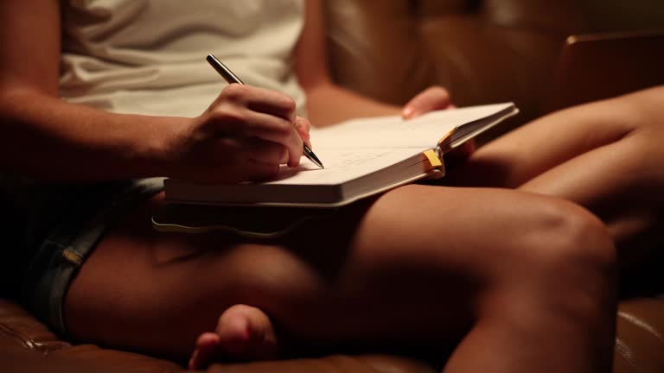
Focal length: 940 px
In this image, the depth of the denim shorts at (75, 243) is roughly 74.0 centimeters.
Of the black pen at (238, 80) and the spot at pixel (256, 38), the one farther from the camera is the spot at pixel (256, 38).
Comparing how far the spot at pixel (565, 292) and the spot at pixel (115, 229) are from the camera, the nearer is the spot at pixel (565, 292).
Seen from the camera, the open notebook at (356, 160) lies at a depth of 67.9 centimeters.
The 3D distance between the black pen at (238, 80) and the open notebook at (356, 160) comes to 10.8 centimeters.
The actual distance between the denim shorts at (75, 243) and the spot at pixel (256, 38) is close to 30.6 centimeters.
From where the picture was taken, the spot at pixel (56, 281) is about 73.7 centimeters away.
